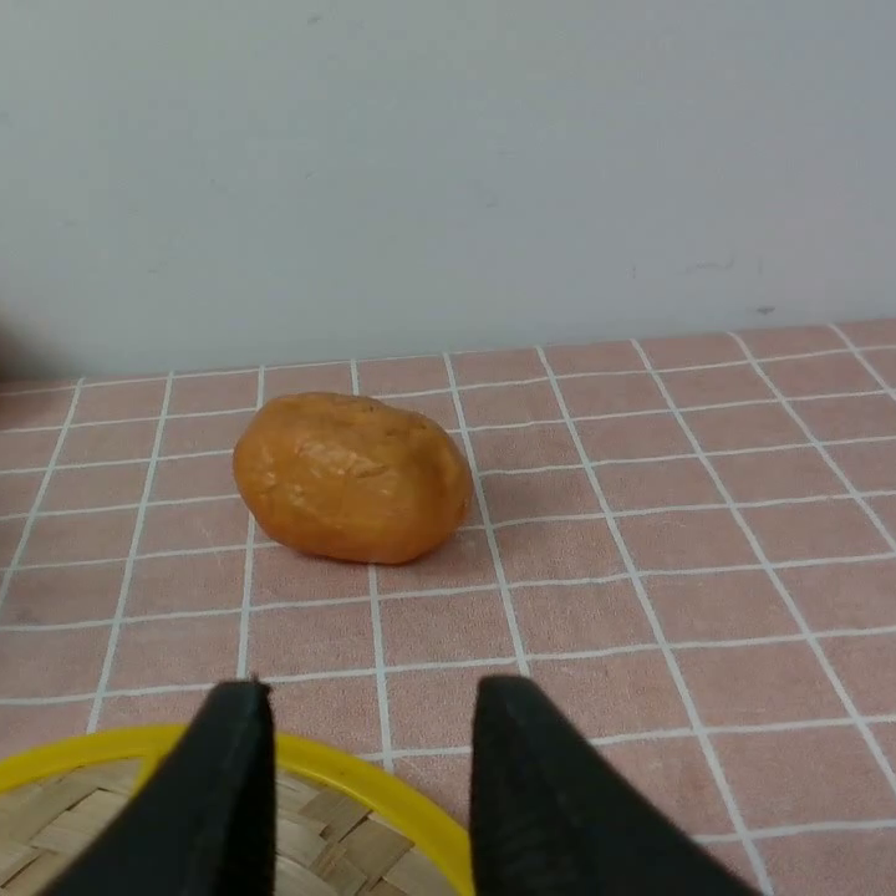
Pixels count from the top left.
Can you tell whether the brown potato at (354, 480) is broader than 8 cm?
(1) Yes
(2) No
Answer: 2
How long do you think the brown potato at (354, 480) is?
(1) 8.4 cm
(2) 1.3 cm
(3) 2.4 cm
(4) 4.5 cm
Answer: 1
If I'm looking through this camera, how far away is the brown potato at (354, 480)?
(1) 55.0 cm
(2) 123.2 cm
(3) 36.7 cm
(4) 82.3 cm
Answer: 3
